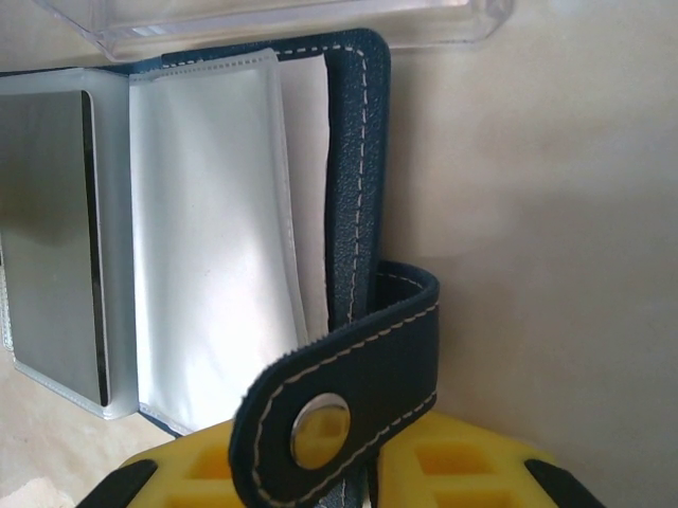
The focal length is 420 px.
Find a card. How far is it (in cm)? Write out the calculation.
Pixel: (48, 233)
Endpoints: (41, 93), (59, 383)
Apparent size = sqrt((59 - 41)^2 + (383 - 93)^2) = 291 px
Physical size ≈ 8.7 cm
Depth = focal length * physical size / apparent size = 420 * 8.7 / 291 = 12.6 cm
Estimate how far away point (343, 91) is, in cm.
7.2
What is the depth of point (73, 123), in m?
0.103
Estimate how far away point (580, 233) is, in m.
0.069
